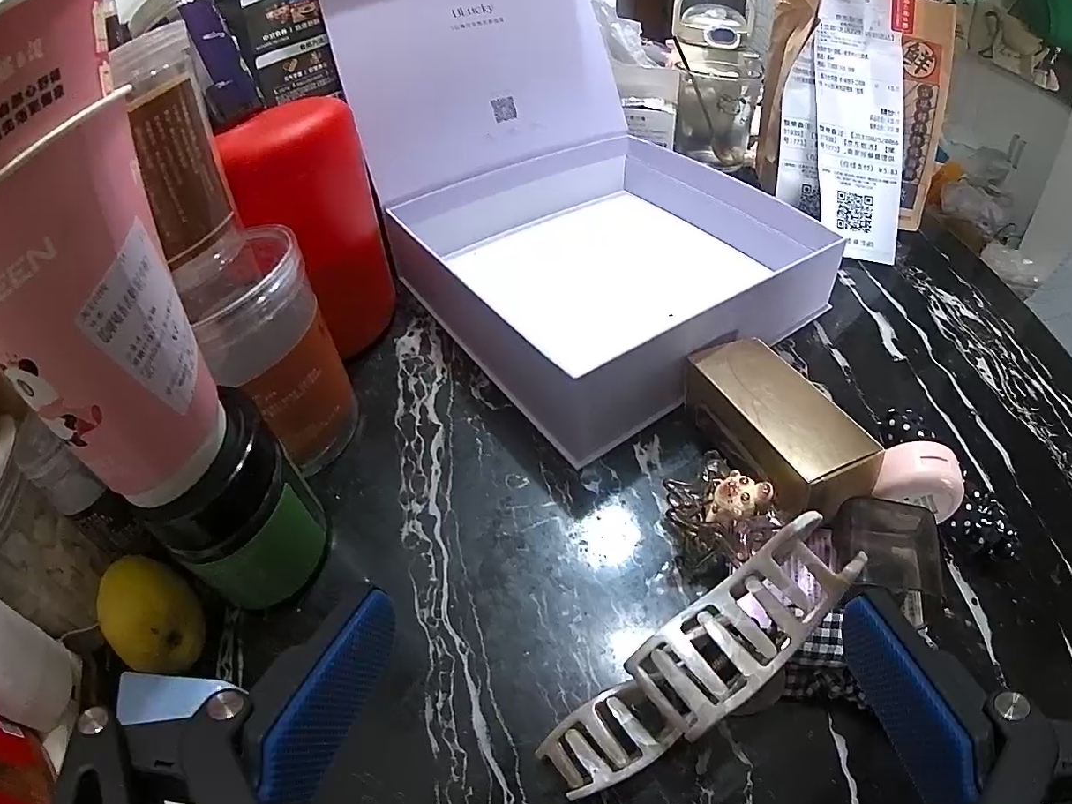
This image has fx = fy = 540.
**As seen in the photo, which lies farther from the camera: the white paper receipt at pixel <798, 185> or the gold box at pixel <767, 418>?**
white paper receipt

